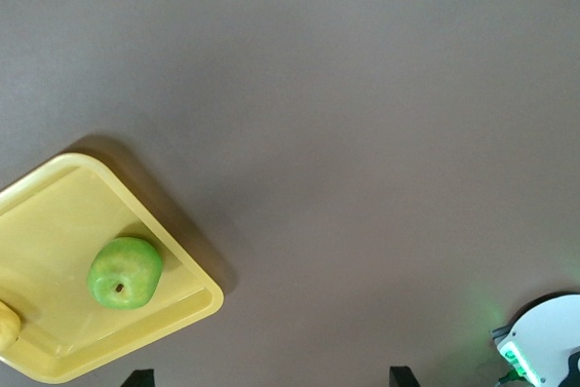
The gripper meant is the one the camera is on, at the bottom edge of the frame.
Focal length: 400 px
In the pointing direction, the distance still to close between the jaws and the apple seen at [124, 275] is 0.27 m.
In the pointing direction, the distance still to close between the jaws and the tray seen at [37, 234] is 0.31 m.
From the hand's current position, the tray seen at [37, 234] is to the left.
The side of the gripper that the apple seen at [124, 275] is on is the left.
